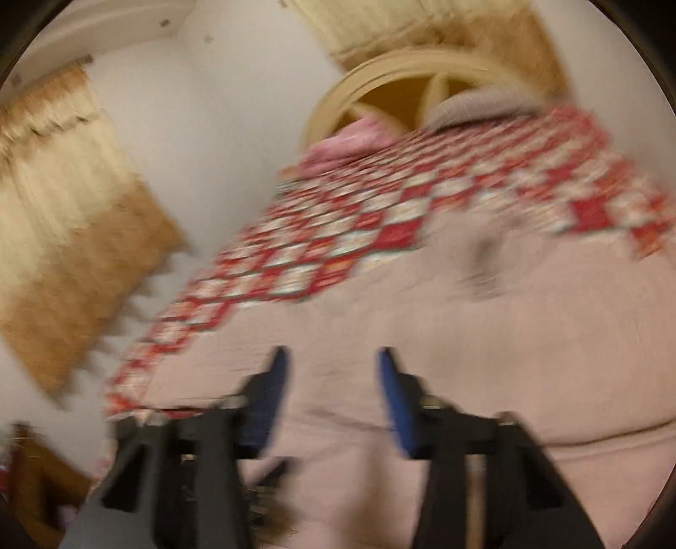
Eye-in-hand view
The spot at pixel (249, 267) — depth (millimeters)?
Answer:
694 millimeters or so.
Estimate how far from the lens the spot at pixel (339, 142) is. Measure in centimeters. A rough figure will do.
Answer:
Around 121 centimeters.
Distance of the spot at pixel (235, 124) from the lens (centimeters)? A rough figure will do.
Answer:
Close to 184 centimeters.
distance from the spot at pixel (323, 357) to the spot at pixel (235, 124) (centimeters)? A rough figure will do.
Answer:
Somewhere around 233 centimeters.
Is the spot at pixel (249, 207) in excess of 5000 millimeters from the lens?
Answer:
Nope
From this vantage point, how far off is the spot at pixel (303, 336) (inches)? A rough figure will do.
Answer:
12 inches.
